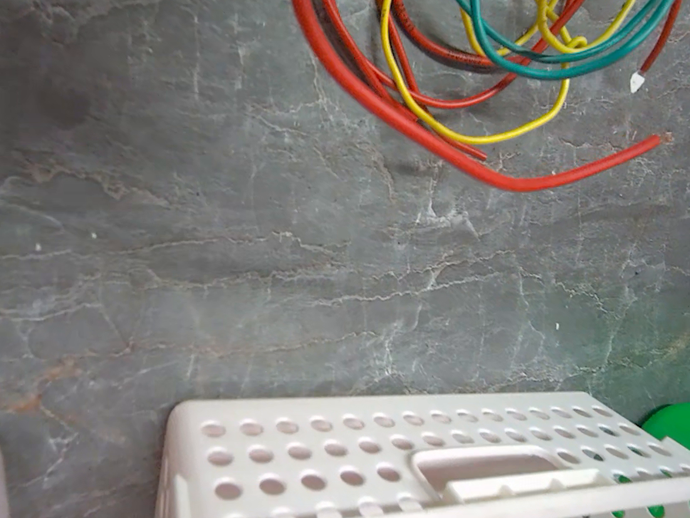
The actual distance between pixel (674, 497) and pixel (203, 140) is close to 22.2 cm.
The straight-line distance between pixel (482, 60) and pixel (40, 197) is 17.5 cm.
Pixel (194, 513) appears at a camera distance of 14.4 cm.
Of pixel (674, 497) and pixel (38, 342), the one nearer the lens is pixel (38, 342).
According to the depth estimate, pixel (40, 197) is 15.3 cm from the camera.
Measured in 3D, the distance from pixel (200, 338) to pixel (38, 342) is 5.9 cm.
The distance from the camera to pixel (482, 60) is 19.7 cm.
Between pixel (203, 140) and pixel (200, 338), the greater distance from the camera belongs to pixel (200, 338).
